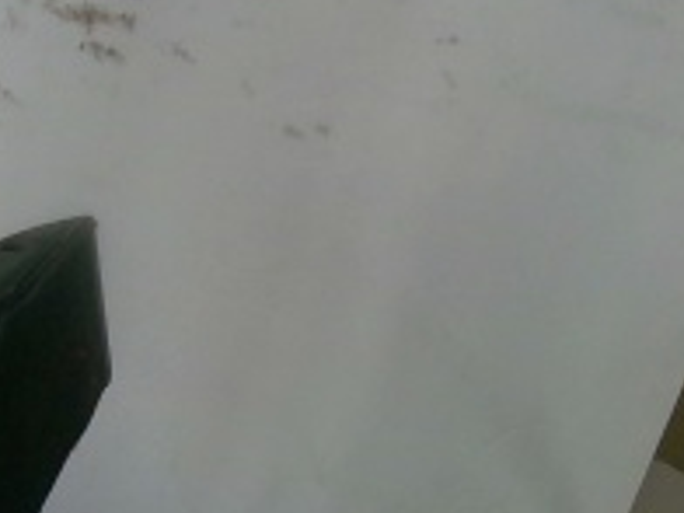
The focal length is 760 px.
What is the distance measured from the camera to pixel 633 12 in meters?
0.249

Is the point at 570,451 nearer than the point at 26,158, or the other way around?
the point at 26,158

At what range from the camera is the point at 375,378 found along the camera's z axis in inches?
10.85

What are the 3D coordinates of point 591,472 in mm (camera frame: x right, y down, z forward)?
(92, 80, 286)

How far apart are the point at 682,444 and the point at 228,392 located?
27.6 cm

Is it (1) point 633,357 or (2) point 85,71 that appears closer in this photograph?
(2) point 85,71

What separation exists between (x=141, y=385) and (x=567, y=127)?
17.5 centimetres

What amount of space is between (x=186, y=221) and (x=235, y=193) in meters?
0.020

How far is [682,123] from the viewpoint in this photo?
0.258m

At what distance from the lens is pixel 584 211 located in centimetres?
26.3

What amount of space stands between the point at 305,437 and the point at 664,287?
0.457 feet

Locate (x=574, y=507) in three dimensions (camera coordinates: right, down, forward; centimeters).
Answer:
(8.6, 9.3, 28.9)

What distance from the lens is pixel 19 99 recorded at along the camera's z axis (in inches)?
9.85

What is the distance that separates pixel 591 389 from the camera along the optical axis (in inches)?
10.96

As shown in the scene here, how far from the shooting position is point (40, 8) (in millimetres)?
244

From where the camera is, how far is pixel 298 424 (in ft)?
0.915

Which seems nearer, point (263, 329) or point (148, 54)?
point (148, 54)

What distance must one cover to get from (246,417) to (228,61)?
12.6cm

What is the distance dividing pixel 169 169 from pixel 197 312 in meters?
0.051

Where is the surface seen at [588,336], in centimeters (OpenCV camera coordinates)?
(8.8, 2.8, 27.4)

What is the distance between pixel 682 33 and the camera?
0.251 meters
